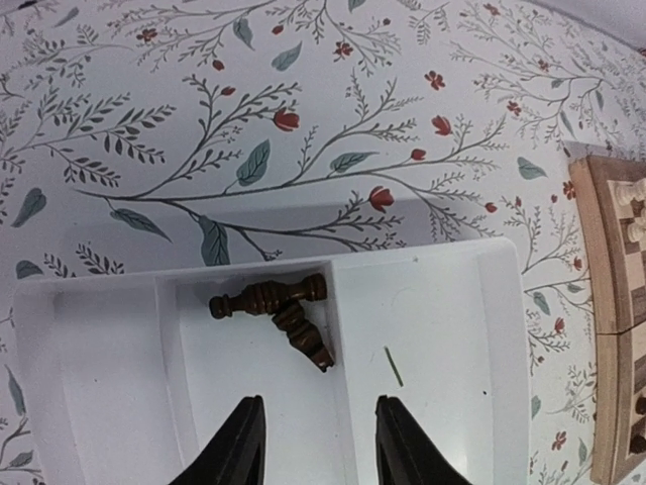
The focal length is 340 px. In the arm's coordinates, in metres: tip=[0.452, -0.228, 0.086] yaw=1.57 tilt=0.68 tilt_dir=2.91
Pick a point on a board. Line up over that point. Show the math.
Board: pixel (616, 258)
Spot straight below the gripper: (294, 369)
Error right in the picture ≈ 0.240 m
Error up in the picture ≈ 0.056 m
Picture right, in the arm's axes = (cos(yaw), sin(yaw)) = (cos(1.57), sin(1.57)) = (0.001, 1.000)
Picture up, in the arm's axes = (-sin(yaw), cos(yaw)) = (-1.000, 0.001)
Move = error right * picture right + error up * picture up = 0.240 * (0.001, 1.000) + 0.056 * (-1.000, 0.001) = (-0.056, 0.240) m
New position = tip + move = (0.452, -0.228) + (-0.056, 0.240) = (0.396, 0.012) m
Distance to move = sqrt((-0.056)^2 + 0.240^2) = 0.246 m
Lined up before moving (within 0.02 m)? 0.246 >= 0.02, so no
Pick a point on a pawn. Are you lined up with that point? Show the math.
Pawn: pixel (304, 335)
Spot straight below the gripper: (294, 369)
Error right in the picture ≈ 0.004 m
Error up in the picture ≈ 0.019 m
Picture right, in the arm's axes = (cos(yaw), sin(yaw)) = (cos(1.57), sin(1.57)) = (0.001, 1.000)
Picture up, in the arm's axes = (-sin(yaw), cos(yaw)) = (-1.000, 0.001)
Move = error right * picture right + error up * picture up = 0.004 * (0.001, 1.000) + 0.019 * (-1.000, 0.001) = (-0.019, 0.004) m
New position = tip + move = (0.452, -0.228) + (-0.019, 0.004) = (0.433, -0.224) m
Distance to move = sqrt((-0.019)^2 + 0.004^2) = 0.019 m
Lined up (within 0.02 m)? 0.019 < 0.02, so yes
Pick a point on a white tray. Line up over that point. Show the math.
White tray: pixel (133, 376)
Spot straight below the gripper: (294, 369)
Error right in the picture ≈ -0.088 m
Error up in the picture ≈ -0.008 m
Picture right, in the arm's axes = (cos(yaw), sin(yaw)) = (cos(1.57), sin(1.57)) = (0.001, 1.000)
Picture up, in the arm's axes = (-sin(yaw), cos(yaw)) = (-1.000, 0.001)
Move = error right * picture right + error up * picture up = -0.088 * (0.001, 1.000) + (-0.008) * (-1.000, 0.001) = (0.008, -0.088) m
New position = tip + move = (0.452, -0.228) + (0.008, -0.088) = (0.460, -0.316) m
Distance to move = sqrt(0.008^2 + (-0.088)^2) = 0.088 m
Lined up before moving (within 0.02 m)? 0.088 >= 0.02, so no
